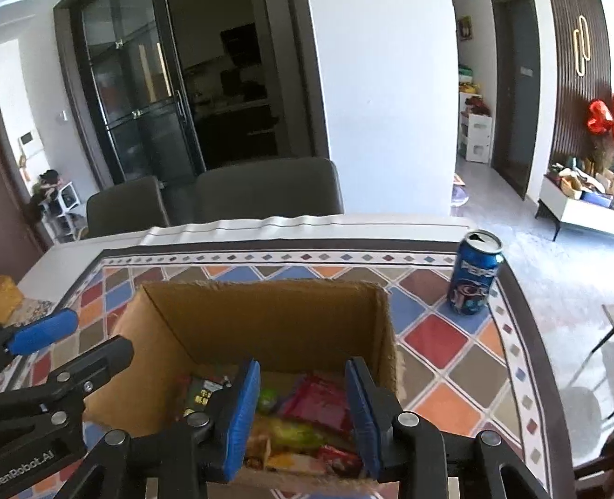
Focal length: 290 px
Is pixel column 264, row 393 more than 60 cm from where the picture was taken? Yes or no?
No.
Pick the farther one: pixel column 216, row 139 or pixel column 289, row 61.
Pixel column 216, row 139.
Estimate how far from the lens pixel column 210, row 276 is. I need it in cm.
50.2 cm.
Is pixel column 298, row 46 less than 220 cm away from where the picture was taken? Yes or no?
Yes.
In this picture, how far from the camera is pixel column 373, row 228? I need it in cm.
56.5 cm.
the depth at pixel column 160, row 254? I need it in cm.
59.5 cm.
